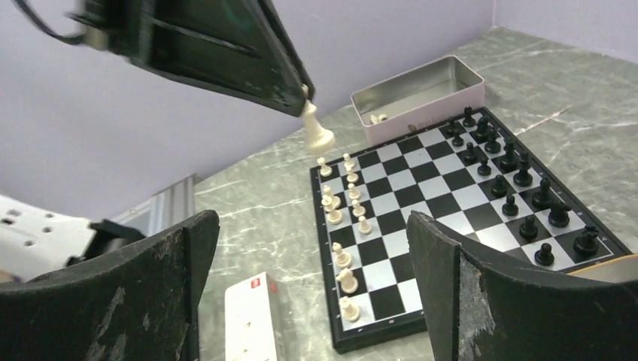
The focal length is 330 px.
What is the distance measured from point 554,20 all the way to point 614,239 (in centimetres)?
43.7

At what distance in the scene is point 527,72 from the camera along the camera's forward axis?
0.531 m

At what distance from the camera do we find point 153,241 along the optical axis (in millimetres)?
102

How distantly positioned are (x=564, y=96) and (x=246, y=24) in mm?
496

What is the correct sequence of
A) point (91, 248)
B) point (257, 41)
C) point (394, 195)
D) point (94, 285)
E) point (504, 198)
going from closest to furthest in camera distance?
1. point (94, 285)
2. point (257, 41)
3. point (91, 248)
4. point (504, 198)
5. point (394, 195)

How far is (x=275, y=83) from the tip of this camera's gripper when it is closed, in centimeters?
7.1

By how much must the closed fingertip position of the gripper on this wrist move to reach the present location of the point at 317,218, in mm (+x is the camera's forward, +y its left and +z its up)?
(294, 4, -35)

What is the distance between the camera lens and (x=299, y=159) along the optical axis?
0.580 metres

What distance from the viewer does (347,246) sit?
1.288 feet

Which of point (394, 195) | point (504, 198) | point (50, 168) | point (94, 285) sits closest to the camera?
point (94, 285)

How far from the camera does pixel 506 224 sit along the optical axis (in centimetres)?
34.1

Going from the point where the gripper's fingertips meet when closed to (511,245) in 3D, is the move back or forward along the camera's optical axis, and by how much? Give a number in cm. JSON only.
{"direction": "forward", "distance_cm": 17.5}

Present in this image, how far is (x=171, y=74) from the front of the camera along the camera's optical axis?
6.33 inches

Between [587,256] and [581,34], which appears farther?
[581,34]

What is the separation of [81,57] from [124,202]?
0.280 metres

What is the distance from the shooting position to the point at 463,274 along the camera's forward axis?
89 millimetres

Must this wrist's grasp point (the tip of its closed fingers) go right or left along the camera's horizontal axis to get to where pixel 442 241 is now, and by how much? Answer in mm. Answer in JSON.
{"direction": "right", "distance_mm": 44}

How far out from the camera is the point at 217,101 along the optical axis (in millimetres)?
596

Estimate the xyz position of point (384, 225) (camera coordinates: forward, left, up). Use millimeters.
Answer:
(396, -72, -56)

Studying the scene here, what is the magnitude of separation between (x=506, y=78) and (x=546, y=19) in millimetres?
145

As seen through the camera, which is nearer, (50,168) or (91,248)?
(91,248)

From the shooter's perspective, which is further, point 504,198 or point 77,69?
point 77,69

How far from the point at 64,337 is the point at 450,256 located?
9.6cm

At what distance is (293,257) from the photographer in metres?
0.430

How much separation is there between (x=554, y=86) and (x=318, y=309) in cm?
46.9

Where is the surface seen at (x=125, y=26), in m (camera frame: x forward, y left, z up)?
(0.146, 0.090, 0.069)

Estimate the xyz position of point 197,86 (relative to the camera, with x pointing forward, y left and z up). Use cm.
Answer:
(16.7, 6.5, 4.8)
